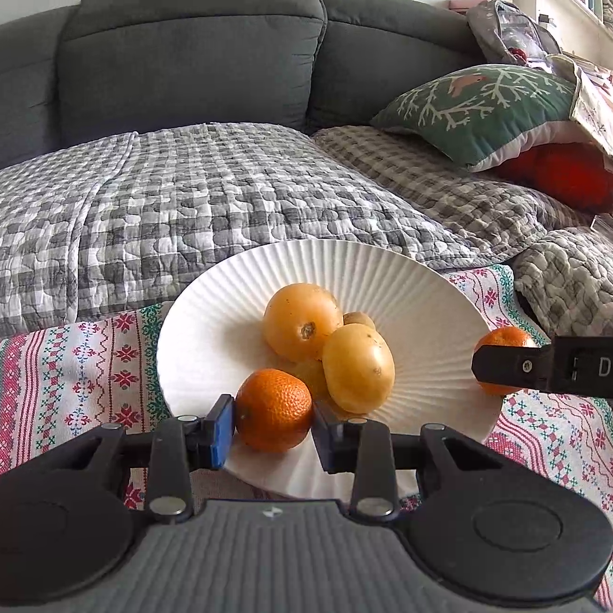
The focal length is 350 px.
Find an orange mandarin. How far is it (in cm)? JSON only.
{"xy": [273, 409], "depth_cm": 13.7}
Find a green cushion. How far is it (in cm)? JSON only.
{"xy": [485, 109], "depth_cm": 33.7}
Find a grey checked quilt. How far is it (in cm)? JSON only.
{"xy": [189, 197], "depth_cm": 30.4}
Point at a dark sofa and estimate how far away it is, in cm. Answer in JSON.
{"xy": [189, 62], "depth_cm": 54.1}
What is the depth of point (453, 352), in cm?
20.7
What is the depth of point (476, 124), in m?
0.346
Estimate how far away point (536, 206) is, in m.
0.314
